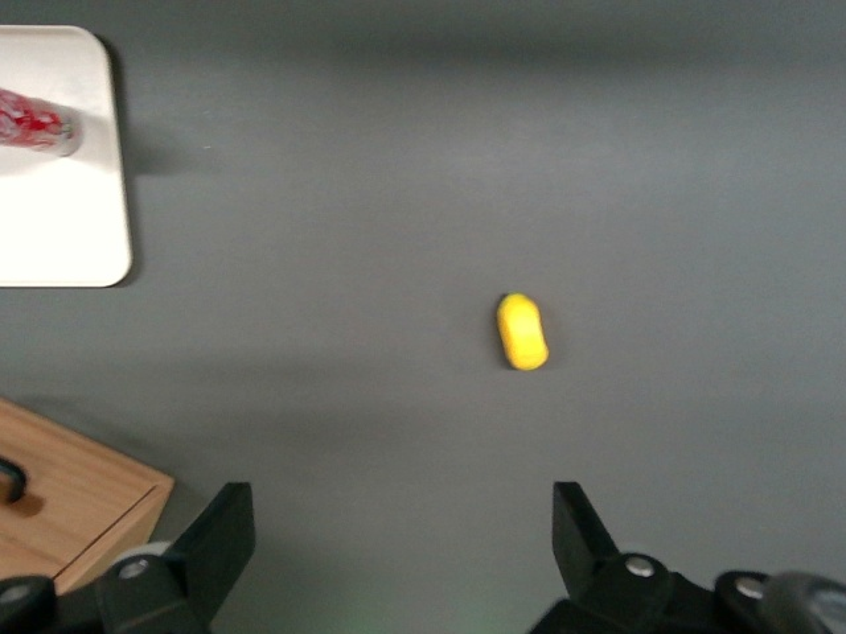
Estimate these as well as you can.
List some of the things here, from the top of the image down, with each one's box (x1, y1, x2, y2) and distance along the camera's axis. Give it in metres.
1. white tray: [0, 26, 131, 287]; 0.559 m
2. red soda can: [0, 88, 81, 156]; 0.474 m
3. yellow foam object: [497, 293, 549, 371]; 0.536 m
4. wooden drawer box: [0, 399, 173, 593]; 0.522 m

